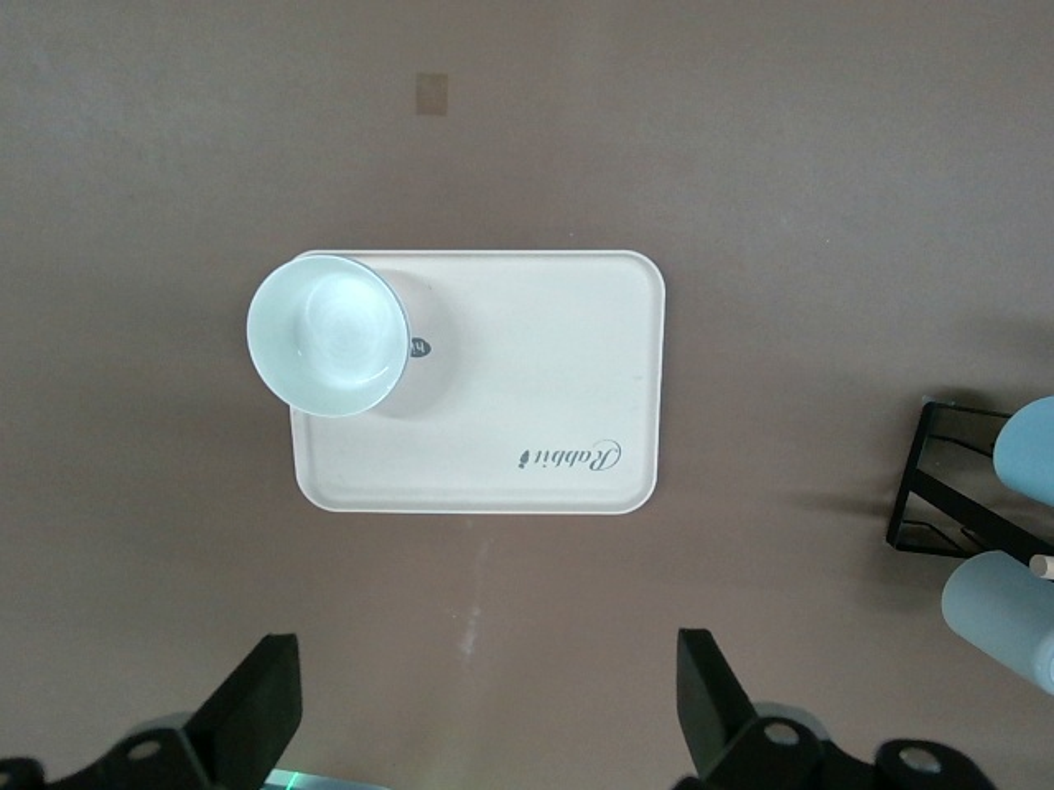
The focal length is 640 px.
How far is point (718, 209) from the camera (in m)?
0.491
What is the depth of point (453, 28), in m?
0.464
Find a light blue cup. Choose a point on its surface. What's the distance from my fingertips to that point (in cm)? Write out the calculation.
Where the fingertips would meet: pixel (492, 643), depth ≈ 16.4 cm
Light blue cup: pixel (326, 328), depth ≈ 50.2 cm
Forward = object depth - fingertip depth = 50.2 - 16.4 = 33.8 cm
Right of the fingertips ≈ -15.1 cm
Down from the fingertips ≈ -12.1 cm
Straight-line distance = sqrt(forward^2 + right^2 + down^2) = sqrt(33.8^2 + (-15.1)^2 + (-12.1)^2) = 38.9 cm
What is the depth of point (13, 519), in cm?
56.1
